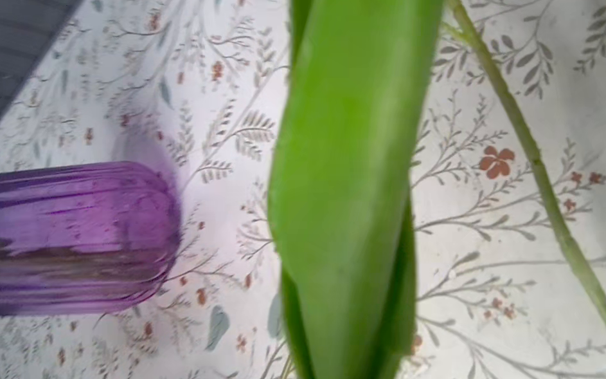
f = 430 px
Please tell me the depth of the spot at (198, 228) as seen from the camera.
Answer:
33.2 cm
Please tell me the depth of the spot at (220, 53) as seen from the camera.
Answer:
31.9 cm
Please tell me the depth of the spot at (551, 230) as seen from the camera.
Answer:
16.7 cm
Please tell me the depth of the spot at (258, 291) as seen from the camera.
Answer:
28.7 cm
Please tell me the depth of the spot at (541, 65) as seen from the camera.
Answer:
16.8 cm
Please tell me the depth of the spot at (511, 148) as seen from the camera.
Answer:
17.7 cm
